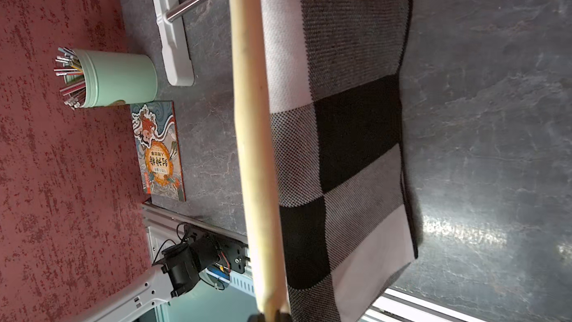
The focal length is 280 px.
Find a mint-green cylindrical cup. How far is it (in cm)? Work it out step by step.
Location: (119, 75)
Endpoints: (84, 78), (155, 72)
Span in pixels = sqrt((155 - 84)**2 + (78 - 72)**2) = 71 px
Actual span ~ 14.9 cm
Distance from the camera = focal length * actual span / span in pixels = 280 * 14.9 / 71 = 58.8 cm
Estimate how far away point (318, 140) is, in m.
0.23
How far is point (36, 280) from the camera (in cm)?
65.2
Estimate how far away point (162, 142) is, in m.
0.69
